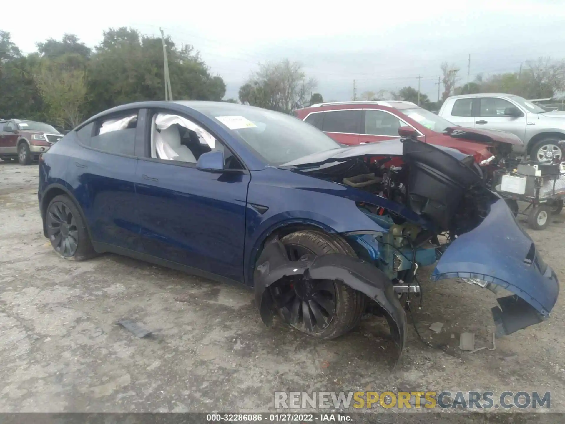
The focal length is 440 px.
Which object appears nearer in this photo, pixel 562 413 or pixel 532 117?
pixel 562 413

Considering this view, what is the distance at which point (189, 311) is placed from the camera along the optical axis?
346cm

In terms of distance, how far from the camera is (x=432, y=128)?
7.75 meters

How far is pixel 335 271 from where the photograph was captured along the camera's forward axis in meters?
2.63

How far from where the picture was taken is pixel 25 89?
34.8 metres

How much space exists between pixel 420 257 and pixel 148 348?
193 centimetres

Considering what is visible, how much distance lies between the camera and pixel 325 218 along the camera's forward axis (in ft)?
9.20

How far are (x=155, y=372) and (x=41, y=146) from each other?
47.5 ft

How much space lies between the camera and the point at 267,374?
2.65 metres

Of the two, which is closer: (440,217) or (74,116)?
(440,217)

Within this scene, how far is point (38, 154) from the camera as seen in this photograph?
1481cm

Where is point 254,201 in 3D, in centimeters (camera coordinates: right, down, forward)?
(-19, -7, 309)

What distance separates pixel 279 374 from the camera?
265 centimetres

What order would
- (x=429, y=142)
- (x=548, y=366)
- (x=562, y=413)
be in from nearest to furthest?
(x=562, y=413) → (x=548, y=366) → (x=429, y=142)

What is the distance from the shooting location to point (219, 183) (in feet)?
10.8

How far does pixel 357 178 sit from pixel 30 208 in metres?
6.46

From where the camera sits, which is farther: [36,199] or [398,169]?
[36,199]

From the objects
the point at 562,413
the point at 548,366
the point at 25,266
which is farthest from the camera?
the point at 25,266

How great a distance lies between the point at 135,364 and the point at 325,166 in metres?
1.74

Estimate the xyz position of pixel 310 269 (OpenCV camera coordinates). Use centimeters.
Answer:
(17, 35, 271)

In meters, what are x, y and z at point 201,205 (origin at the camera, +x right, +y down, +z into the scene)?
(-0.61, -0.05, 3.33)

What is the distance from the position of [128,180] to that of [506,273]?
2.95 m

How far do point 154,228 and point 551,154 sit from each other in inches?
354
